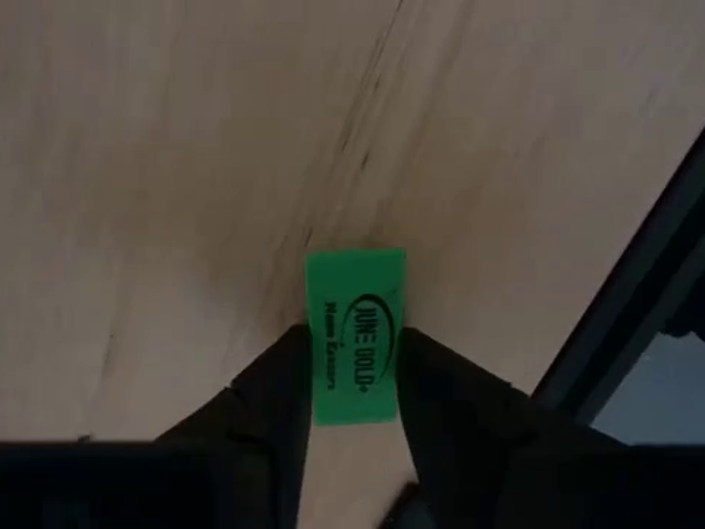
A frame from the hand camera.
Which one is closer to the lens, the spot at pixel (x=372, y=78) or the spot at pixel (x=52, y=415), in this image? Reply in plain English. Answer: I'd say the spot at pixel (x=372, y=78).
Depth estimate for the spot at pixel (x=381, y=249), please. Reply in plain English. Answer: Roughly 11.1 cm.
is the green eraser at (x=356, y=334) further away than 5 cm from cam
(Y/N) Answer: Y
Who's farther from the camera here, the spot at pixel (x=2, y=318) or the spot at pixel (x=281, y=473)? Reply in plain English. Answer: The spot at pixel (x=2, y=318), it's more distant.
I'm wondering how far the green eraser at (x=356, y=334) is from the spot at pixel (x=281, y=473). Reply in plain English. Answer: I get 4.5 cm.
